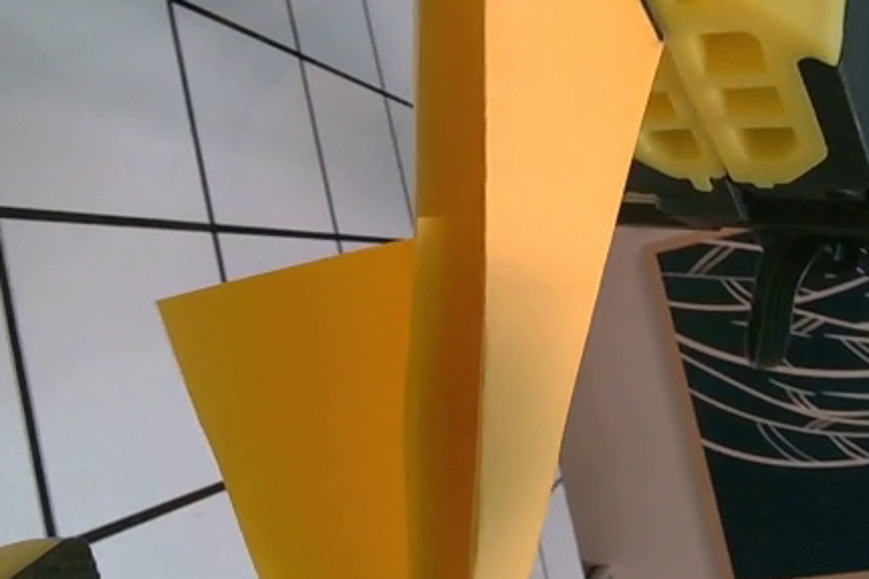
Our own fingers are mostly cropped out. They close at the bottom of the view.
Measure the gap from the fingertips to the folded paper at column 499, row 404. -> 2.0cm
